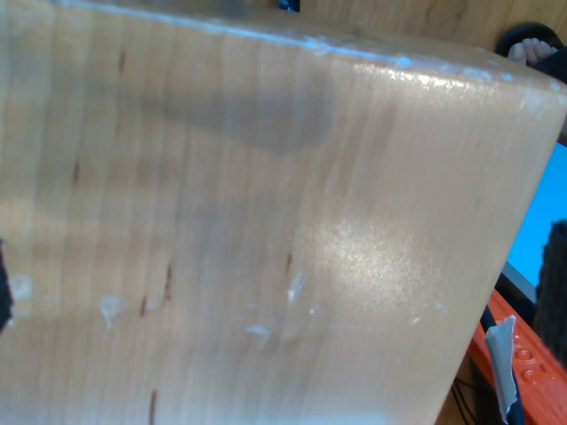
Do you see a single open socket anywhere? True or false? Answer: false
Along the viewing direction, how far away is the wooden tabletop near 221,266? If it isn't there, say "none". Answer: 12.4 centimeters
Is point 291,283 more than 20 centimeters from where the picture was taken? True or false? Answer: false
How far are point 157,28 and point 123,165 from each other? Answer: 2.7 centimeters
